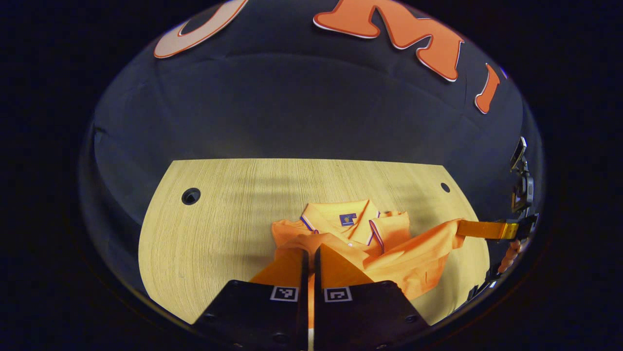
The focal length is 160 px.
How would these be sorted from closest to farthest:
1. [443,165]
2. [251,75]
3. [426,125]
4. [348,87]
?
[251,75] < [348,87] < [426,125] < [443,165]

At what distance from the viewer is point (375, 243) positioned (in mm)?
285

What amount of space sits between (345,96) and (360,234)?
1.079 feet

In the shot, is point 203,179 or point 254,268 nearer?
point 254,268

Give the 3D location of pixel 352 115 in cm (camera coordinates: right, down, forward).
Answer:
(9.5, -16.6, 32.5)

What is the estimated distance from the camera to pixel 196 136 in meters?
0.318

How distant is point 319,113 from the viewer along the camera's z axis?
31.6 centimetres

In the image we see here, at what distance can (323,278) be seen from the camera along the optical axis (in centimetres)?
8.4

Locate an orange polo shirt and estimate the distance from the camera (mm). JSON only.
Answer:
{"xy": [390, 229], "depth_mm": 306}

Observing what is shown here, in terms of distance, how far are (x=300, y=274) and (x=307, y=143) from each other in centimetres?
36.3

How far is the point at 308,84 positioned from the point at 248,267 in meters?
0.410

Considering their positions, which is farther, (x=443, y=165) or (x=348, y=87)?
(x=443, y=165)

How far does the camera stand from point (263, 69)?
211 millimetres

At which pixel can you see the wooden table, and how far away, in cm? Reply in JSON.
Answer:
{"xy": [219, 229], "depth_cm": 27.1}

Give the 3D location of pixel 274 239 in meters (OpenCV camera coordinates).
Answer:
(-0.070, 0.132, 0.272)

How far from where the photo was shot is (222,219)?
0.290m

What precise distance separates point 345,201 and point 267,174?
0.725ft

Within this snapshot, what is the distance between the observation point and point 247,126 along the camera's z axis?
1.067 ft

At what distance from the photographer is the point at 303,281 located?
0.081 meters
